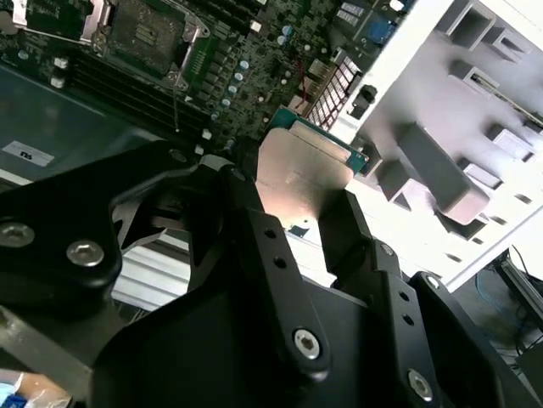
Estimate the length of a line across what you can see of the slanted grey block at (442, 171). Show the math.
Real span ≈ 2.9 cm
Endpoints: (427, 186), (453, 162)
Apparent span = √((453 - 427)² + (186 - 162)²) = 35 px
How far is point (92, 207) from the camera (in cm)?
7.4
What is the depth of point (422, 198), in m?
0.424
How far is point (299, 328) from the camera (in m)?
0.064
